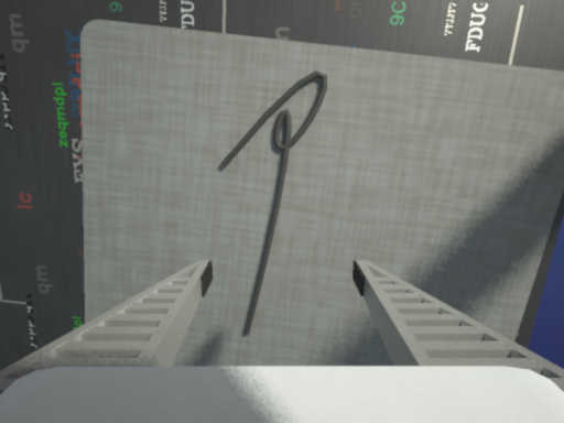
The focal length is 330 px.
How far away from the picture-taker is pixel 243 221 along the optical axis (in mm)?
236

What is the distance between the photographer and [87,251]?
25.1 cm

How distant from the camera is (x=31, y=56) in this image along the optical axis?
224 millimetres

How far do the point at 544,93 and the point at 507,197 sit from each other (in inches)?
2.63

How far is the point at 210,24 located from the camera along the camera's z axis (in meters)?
0.21

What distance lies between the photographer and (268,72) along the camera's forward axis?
0.21 meters

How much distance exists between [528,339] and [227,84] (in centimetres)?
28.0

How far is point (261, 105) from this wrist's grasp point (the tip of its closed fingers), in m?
0.13

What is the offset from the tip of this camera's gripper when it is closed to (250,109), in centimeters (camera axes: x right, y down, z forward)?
(-2.1, -9.2, 8.4)

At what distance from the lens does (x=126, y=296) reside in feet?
0.84

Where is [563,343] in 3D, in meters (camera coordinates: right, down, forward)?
(0.957, 0.448, 1.116)

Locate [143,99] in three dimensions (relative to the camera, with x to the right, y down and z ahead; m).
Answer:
(-0.094, -0.076, 0.223)

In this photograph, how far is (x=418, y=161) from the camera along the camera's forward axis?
21.7 centimetres

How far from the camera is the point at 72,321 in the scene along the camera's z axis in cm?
26.7

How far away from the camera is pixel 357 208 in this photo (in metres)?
0.23

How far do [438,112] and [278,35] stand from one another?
0.11 meters

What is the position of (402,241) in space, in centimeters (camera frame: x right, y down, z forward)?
(8.5, 2.1, 23.0)

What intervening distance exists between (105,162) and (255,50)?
0.430 ft

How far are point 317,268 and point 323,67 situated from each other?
13.6 cm

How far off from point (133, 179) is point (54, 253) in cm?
9.2
